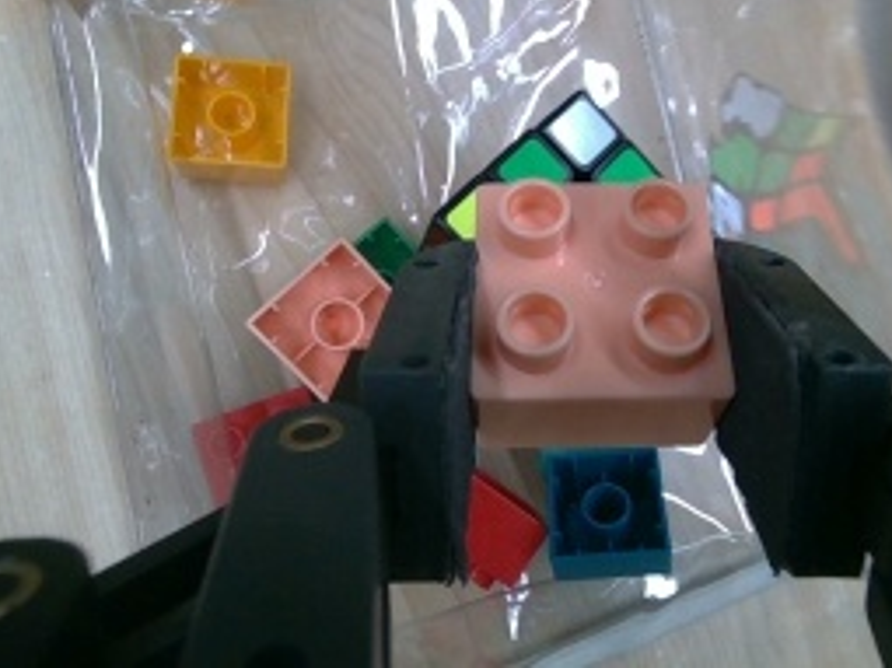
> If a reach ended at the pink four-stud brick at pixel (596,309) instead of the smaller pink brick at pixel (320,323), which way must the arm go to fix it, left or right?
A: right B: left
B
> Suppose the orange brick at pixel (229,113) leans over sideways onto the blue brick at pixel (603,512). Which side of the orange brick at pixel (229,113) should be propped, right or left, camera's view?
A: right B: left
A
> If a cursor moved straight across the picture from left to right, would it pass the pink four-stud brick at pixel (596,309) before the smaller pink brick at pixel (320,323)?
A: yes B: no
B
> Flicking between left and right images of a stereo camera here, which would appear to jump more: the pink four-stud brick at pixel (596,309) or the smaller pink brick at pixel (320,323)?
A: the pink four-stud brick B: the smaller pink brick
A
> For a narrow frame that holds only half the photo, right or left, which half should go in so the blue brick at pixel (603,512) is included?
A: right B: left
A
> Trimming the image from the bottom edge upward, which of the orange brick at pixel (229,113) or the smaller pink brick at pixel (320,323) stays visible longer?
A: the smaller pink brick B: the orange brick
B
